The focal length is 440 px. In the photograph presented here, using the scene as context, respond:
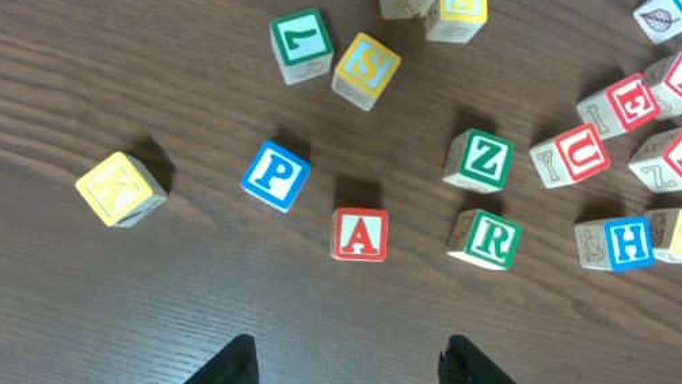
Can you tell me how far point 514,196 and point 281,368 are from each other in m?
0.19

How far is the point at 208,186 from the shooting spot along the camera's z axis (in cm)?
27.3

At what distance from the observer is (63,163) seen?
265 millimetres

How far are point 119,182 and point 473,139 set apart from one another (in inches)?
7.94

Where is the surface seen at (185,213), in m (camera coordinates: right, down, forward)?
(-0.095, 0.013, 0.270)

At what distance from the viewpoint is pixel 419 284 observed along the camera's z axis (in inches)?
11.03

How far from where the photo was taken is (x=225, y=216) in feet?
0.89

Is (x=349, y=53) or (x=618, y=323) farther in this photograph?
(x=618, y=323)

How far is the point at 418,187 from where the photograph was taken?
0.29 m

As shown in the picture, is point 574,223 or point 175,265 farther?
point 574,223

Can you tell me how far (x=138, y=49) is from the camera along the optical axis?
27.7cm

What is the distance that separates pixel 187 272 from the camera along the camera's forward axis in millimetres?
266

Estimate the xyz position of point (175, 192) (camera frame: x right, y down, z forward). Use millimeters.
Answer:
(-101, 0, 270)

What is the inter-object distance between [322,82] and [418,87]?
64 mm

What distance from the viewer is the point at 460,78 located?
0.30m

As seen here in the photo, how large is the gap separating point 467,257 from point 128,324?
0.21m

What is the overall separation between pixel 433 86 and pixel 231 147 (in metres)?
0.14

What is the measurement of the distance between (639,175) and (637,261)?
0.226ft

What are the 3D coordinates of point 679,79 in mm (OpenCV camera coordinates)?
(220, -73, 282)

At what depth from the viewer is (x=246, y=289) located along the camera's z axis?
10.57 inches

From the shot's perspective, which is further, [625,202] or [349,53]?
[625,202]
